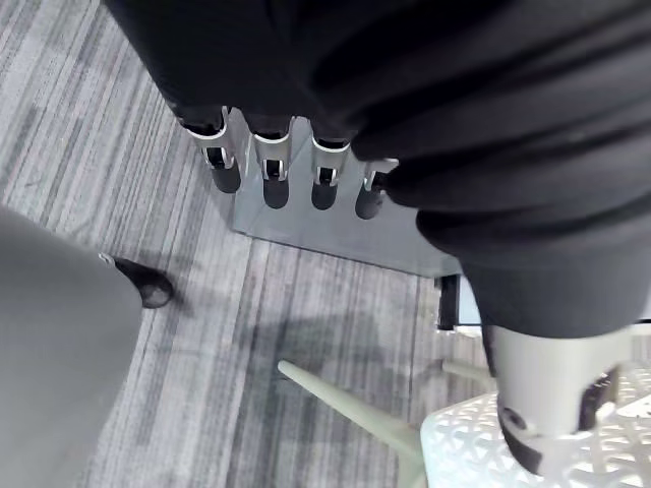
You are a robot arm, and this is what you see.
(1) is the camera less than 80 centimeters away from point [90, 194]
A: Yes
B: No
Solution: A
(2) Give the depth of point [222, 263] relative to the camera.
A: 28.0 centimeters
B: 59.5 centimeters
Solution: B
(3) Guess how far point [318, 405] is from the lens.
A: 60.8 centimeters
B: 28.1 centimeters
Solution: A
